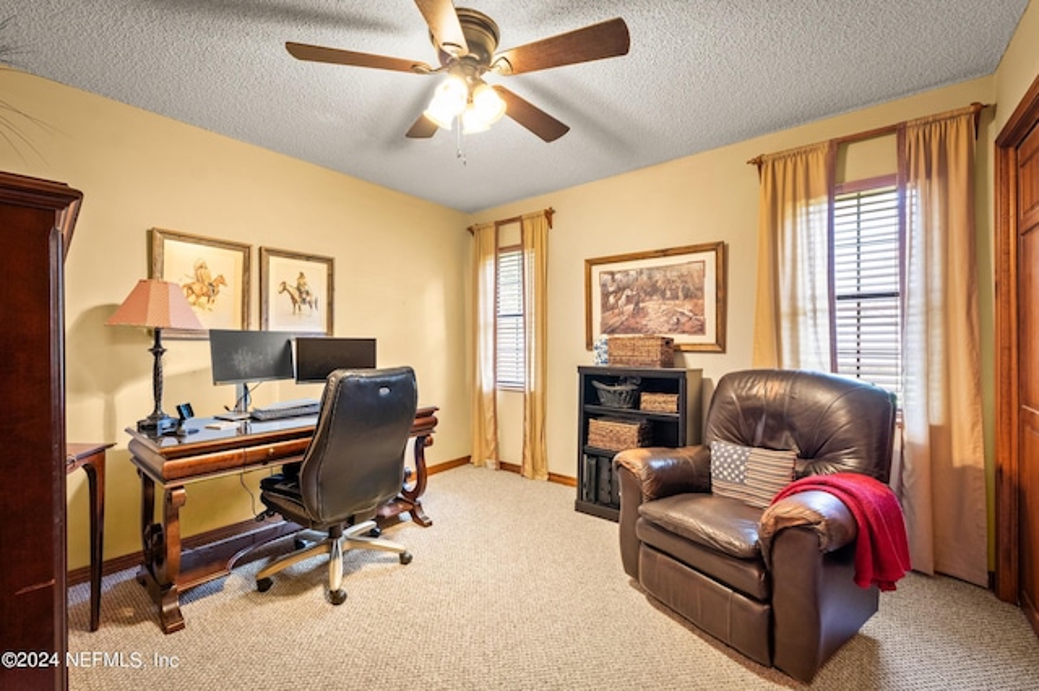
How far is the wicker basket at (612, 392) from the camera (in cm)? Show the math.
Edge pixels: (592, 384), (639, 385)
Physical span ≈ 35.6 cm
Span in pixels = sqrt((639 - 592)^2 + (385 - 384)^2) = 47 px
Focal length ≈ 440 px
Distance = focal length * physical span / span in pixels = 440 * 35.6 / 47 = 333.3 cm
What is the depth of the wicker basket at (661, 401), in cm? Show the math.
Edge pixels: (639, 401), (678, 404)
Physical span ≈ 27.9 cm
Span in pixels = sqrt((678 - 639)^2 + (404 - 401)^2) = 39 px
Distance = focal length * physical span / span in pixels = 440 * 27.9 / 39 = 314.8 cm
